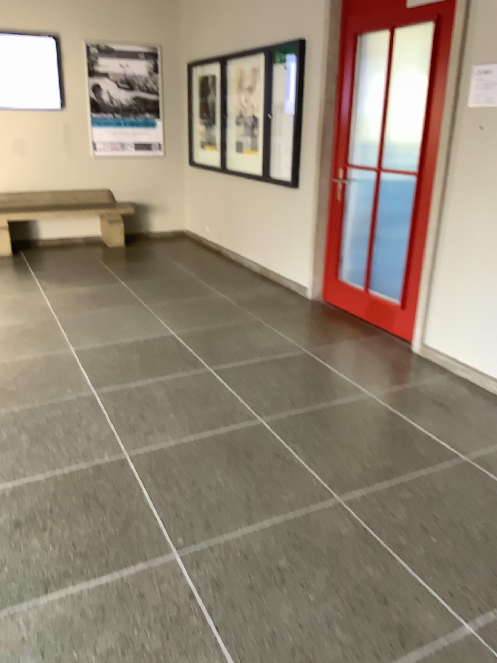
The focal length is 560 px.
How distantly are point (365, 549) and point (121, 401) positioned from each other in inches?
60.7

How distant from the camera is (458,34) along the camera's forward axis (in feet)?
10.1

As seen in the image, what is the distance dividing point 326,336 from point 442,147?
1430mm

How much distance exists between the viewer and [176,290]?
16.1ft

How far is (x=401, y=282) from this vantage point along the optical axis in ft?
12.4

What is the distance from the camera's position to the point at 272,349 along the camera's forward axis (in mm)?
3703

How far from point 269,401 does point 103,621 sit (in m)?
1.53

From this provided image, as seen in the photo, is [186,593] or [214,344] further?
[214,344]

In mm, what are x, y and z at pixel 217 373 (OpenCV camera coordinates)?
(-193, 261, 3350)

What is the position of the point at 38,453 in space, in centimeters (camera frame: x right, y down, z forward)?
(-95, 56, 252)

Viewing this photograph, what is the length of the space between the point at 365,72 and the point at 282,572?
3328 mm

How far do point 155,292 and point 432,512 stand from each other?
3231 mm

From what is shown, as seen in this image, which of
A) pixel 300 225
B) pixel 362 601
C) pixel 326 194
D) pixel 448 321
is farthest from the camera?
pixel 300 225

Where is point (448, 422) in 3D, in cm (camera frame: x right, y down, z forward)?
(101, 47, 283)

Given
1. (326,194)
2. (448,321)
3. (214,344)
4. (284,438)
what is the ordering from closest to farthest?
(284,438)
(448,321)
(214,344)
(326,194)

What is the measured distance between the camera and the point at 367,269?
4121 millimetres

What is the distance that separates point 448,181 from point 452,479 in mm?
1747

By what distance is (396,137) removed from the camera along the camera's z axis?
3635 mm

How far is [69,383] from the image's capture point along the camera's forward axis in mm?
3188

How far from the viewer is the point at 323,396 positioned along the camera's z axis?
3092mm

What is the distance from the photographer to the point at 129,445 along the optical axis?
2.59 meters

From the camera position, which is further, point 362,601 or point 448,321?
point 448,321

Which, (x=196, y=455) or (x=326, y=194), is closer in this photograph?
(x=196, y=455)
